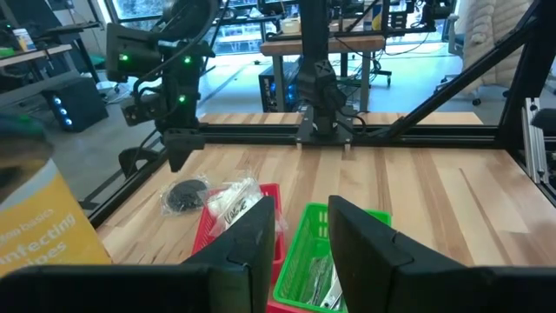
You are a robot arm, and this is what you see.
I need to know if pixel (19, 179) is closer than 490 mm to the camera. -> Yes
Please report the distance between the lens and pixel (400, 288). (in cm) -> The depth is 5.6 cm.
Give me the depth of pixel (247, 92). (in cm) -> 345.4 cm, roughly.
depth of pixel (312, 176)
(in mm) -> That's 549 mm.
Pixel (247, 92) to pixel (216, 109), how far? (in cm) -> Straight line: 53.5 cm.
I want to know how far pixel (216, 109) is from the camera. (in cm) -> Its depth is about 309.4 cm.
